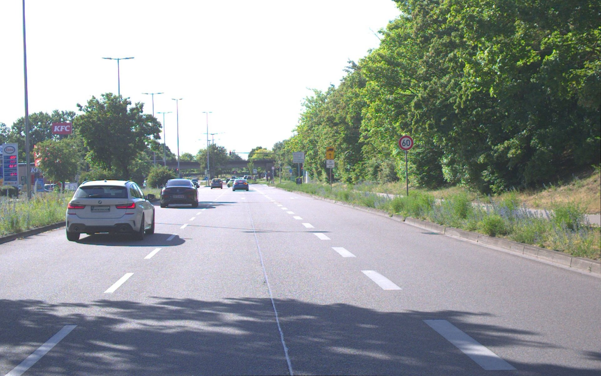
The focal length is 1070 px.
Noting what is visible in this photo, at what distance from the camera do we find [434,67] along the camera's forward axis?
4882cm

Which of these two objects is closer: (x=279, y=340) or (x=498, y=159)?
(x=279, y=340)

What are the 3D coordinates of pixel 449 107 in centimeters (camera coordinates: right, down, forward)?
(633, -318, 4503)

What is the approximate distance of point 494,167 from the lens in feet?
156

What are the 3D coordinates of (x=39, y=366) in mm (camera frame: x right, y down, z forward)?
(-2105, 1474, 8731)

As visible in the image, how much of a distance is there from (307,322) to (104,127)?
2215 inches

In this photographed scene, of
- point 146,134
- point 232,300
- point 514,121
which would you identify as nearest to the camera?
point 232,300

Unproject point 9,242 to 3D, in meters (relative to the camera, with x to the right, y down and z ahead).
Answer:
(-6.61, 1.33, 24.49)

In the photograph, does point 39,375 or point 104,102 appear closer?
point 39,375

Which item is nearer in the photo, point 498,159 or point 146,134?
point 498,159

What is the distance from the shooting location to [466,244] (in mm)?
23565

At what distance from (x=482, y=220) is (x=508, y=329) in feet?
51.9

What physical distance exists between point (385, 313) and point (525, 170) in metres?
34.2

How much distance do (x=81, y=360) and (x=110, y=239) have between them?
654 inches

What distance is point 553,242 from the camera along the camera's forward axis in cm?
2048

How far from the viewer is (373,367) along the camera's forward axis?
862 centimetres

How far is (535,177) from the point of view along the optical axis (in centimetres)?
4285

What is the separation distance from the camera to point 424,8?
167 feet

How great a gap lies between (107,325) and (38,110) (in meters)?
33.9

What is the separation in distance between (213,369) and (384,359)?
4.86 feet

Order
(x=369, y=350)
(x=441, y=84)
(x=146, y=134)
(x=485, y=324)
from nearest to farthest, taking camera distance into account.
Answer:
(x=369, y=350)
(x=485, y=324)
(x=441, y=84)
(x=146, y=134)

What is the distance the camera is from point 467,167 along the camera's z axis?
52.1 m

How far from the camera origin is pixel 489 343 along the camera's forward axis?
9896 mm
